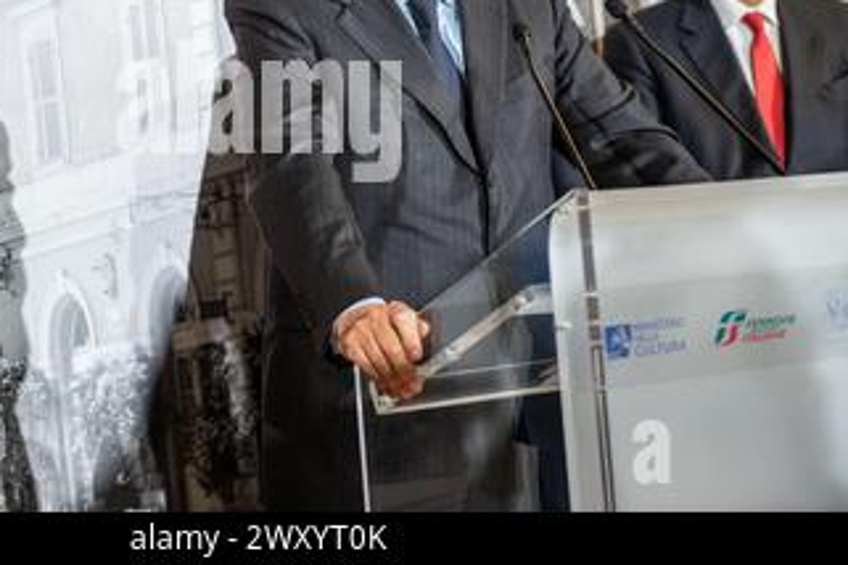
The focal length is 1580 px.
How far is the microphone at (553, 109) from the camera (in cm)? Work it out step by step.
Edge pixels: (516, 25), (589, 189)
Actual span parallel to the image plane ≈ 32.1 cm
Apparent span = √((589 − 516)² + (189 − 25)²) = 180 px
Depth = focal length × actual span / apparent span = 1580 × 32.1 / 180 = 281.8 cm
